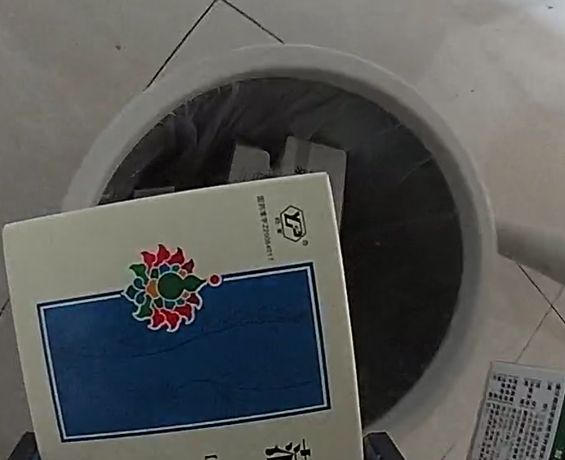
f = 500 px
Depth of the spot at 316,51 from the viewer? Approximately 253 millimeters.
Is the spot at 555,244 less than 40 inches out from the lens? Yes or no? Yes.
